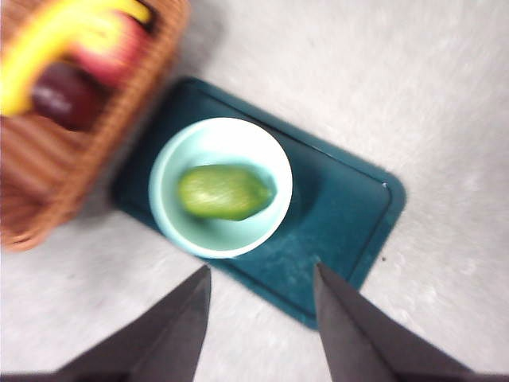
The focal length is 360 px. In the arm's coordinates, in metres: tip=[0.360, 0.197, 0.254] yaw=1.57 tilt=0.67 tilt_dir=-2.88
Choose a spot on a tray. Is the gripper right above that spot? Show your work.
Tray: at (347, 203)
Going straight down, the gripper lands at: (305, 285)
Offset right in the image: about 0.041 m
Offset up in the image: about 0.076 m
Image right, in the arm's axes = (cos(yaw), sin(yaw)) = (cos(1.57), sin(1.57)) = (0.001, 1.000)
Image up, in the arm's axes = (-sin(yaw), cos(yaw)) = (-1.000, 0.001)
Move = offset right * image right + offset up * image up = 0.041 * (0.001, 1.000) + 0.076 * (-1.000, 0.001) = (-0.076, 0.041) m
Goal = tip + move = (0.360, 0.197) + (-0.076, 0.041) = (0.284, 0.238) m
Distance to move = sqrt((-0.076)^2 + 0.041^2) = 0.086 m
Lined up (within 0.02 m)? 0.086 >= 0.02, so no
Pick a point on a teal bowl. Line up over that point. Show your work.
Teal bowl: at (215, 141)
Going straight down, the gripper lands at: (305, 285)
Offset right in the image: about -0.078 m
Offset up in the image: about 0.128 m
Image right, in the arm's axes = (cos(yaw), sin(yaw)) = (cos(1.57), sin(1.57)) = (0.001, 1.000)
Image up, in the arm's axes = (-sin(yaw), cos(yaw)) = (-1.000, 0.001)
Move = offset right * image right + offset up * image up = -0.078 * (0.001, 1.000) + 0.128 * (-1.000, 0.001) = (-0.128, -0.078) m
Goal = tip + move = (0.360, 0.197) + (-0.128, -0.078) = (0.232, 0.119) m
Distance to move = sqrt((-0.128)^2 + (-0.078)^2) = 0.150 m
Lined up to begin with (within 0.02 m)? 0.150 >= 0.02, so no
